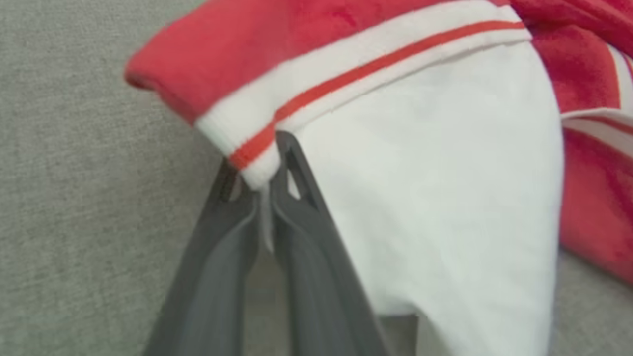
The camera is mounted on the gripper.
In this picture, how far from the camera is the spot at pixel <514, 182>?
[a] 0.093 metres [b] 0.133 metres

[b]

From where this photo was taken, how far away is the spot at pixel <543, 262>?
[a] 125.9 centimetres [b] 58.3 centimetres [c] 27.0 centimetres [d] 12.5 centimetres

[d]

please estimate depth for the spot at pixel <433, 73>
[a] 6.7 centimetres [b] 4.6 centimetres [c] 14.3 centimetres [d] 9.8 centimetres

[c]

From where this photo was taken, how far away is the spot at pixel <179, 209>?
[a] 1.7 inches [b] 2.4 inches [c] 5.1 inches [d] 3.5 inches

[c]

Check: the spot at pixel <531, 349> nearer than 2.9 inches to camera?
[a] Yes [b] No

[b]

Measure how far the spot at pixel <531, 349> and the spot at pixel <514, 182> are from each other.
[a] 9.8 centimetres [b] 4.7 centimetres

[b]

